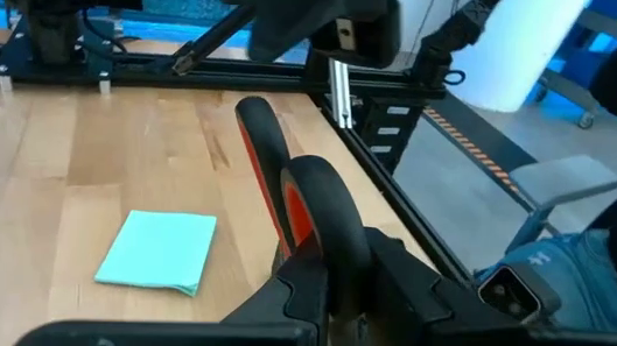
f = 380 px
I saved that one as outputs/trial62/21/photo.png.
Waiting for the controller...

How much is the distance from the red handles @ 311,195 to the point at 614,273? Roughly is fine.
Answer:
73 cm
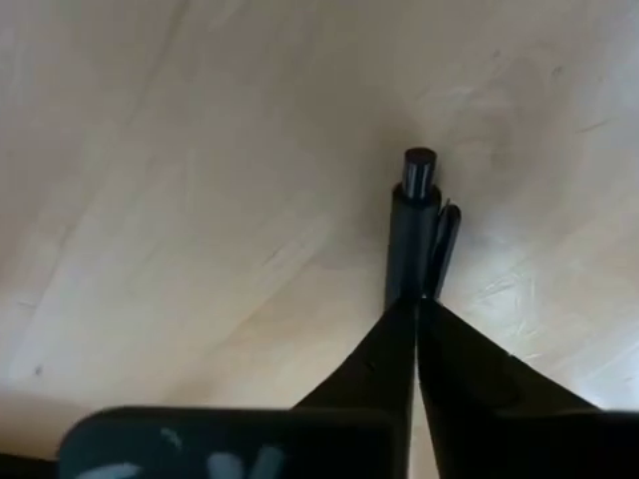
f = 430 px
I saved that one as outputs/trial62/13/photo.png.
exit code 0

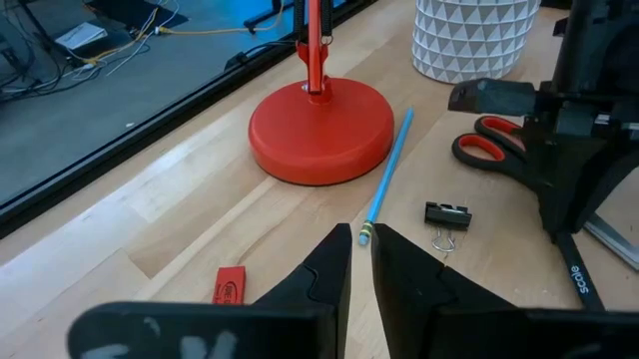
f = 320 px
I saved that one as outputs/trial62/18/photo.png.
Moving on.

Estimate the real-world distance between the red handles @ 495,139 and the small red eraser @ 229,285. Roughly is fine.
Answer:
27 cm
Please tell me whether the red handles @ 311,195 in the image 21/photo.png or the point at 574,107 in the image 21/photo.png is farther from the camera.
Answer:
the point at 574,107 in the image 21/photo.png
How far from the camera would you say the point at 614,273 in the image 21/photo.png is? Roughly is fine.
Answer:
61 cm
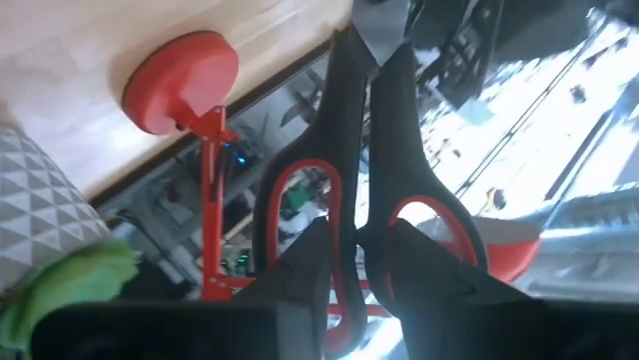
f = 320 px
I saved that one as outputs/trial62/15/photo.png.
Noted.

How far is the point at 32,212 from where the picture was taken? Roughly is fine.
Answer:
22 cm
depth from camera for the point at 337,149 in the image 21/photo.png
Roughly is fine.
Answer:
50 cm
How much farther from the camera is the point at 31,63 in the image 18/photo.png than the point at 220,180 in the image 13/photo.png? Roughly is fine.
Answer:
248 cm
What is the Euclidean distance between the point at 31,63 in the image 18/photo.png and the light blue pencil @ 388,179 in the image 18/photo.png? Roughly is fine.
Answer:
344 cm
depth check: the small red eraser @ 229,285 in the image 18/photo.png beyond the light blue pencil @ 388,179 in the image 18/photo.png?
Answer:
no
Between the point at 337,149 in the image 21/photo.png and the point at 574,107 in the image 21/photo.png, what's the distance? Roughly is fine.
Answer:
299 cm
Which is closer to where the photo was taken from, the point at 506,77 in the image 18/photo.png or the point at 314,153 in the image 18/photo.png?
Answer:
the point at 314,153 in the image 18/photo.png
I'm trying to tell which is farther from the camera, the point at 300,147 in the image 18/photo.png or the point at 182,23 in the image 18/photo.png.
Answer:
the point at 182,23 in the image 18/photo.png
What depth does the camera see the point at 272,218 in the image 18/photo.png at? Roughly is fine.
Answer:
27 cm
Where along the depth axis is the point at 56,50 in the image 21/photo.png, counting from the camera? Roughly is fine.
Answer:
45 cm
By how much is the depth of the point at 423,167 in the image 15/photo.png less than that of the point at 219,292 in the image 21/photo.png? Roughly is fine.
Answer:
19 cm
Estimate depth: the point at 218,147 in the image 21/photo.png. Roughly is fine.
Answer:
44 cm
